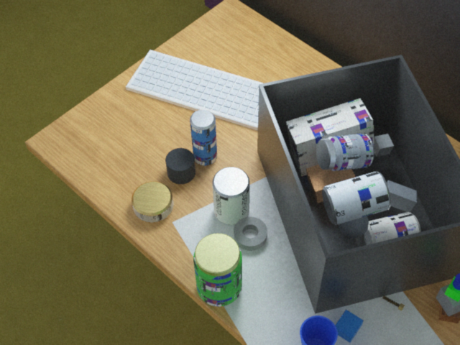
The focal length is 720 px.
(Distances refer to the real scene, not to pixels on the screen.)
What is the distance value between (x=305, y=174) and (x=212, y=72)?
377 mm

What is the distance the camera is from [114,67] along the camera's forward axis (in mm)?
2897

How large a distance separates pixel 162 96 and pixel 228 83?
0.158m

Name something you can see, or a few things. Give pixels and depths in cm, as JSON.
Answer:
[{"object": "jar", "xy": [345, 152], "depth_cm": 138.1}]

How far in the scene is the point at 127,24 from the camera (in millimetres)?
3042

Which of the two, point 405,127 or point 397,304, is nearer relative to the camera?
point 397,304

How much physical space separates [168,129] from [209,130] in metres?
0.187

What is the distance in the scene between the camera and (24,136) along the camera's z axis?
270.2 centimetres

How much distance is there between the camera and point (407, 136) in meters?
1.493

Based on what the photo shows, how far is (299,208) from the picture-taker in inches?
51.11

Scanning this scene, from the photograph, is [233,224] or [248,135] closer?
[233,224]

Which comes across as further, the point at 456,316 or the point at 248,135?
the point at 248,135

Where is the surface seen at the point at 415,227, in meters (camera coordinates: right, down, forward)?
(0.359, 0.107, 1.390)

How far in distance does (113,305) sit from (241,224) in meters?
0.982

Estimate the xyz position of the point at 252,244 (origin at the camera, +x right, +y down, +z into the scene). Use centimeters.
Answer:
(4.5, 14.3, 143.3)

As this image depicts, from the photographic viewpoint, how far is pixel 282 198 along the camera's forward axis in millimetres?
1432

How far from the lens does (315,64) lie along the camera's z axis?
173.8 centimetres

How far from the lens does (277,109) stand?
1.477 metres
